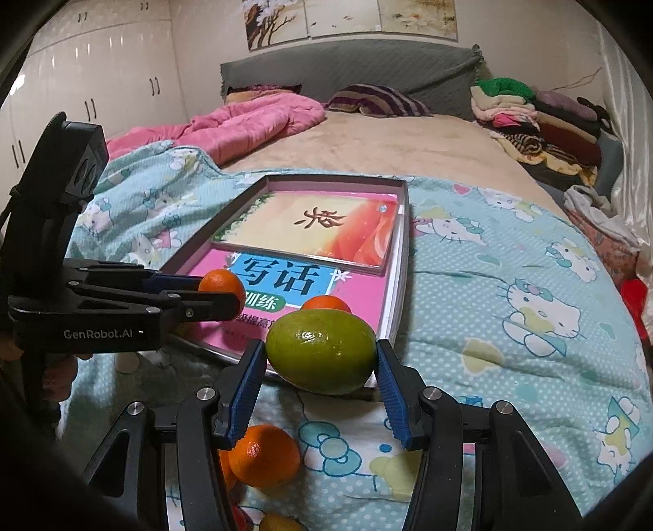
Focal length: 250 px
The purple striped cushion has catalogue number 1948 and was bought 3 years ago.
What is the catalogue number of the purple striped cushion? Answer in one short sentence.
Its catalogue number is 1948.
Between the surface at (x=343, y=205) and the surface at (x=349, y=296), how far is it? Roughly is fine. Spell it out.
fifteen centimetres
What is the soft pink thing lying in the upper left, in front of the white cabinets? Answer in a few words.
A pink blanket
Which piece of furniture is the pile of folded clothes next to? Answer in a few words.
The bed
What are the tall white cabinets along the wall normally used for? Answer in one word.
Storage
Check whether the Hello Kitty blanket at (x=509, y=310) lies at a greater depth than the green citrus fruit at (x=320, y=350). Reply YES or NO.
YES
Tell me how far it is between the Hello Kitty blanket at (x=509, y=310) and the green citrus fruit at (x=320, y=350). Roughly is fine. Spell it out.
eighteen centimetres
The surface at (x=294, y=295) to the surface at (x=138, y=380), how far? Roughly is fine. Spell it out.
sixteen centimetres
